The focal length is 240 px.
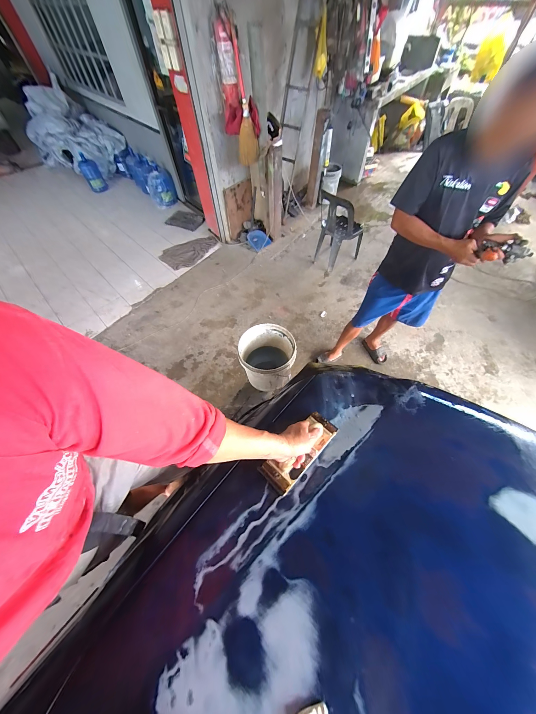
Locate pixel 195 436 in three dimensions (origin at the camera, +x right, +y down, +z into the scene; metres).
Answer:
(-0.113, 0.124, 0.375)

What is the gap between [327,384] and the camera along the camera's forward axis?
80.2cm

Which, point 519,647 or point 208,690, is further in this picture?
point 519,647

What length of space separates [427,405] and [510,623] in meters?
0.46

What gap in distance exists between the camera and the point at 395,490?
1.856 feet

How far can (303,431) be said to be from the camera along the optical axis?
0.55m

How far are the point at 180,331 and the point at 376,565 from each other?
2454 mm

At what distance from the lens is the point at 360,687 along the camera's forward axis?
379 mm

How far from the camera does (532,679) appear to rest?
0.40 m

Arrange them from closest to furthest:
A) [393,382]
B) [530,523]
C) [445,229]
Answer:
1. [530,523]
2. [393,382]
3. [445,229]

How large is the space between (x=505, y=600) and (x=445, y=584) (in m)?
0.10

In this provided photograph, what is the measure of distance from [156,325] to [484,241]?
265.6 centimetres

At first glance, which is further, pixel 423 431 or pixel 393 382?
pixel 393 382

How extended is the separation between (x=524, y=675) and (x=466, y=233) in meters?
1.53

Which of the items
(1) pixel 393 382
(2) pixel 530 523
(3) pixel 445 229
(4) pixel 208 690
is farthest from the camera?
(3) pixel 445 229

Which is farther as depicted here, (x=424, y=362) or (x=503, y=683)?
(x=424, y=362)

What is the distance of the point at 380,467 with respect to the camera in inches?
23.50

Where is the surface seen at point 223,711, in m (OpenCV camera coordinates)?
(-0.067, 0.538, 0.362)

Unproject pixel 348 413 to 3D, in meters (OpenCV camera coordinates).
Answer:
(0.245, 0.170, 0.721)

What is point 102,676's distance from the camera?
16.02 inches

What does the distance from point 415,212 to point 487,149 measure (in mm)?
306

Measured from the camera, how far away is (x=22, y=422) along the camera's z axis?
0.17 metres

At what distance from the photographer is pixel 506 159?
1001 millimetres
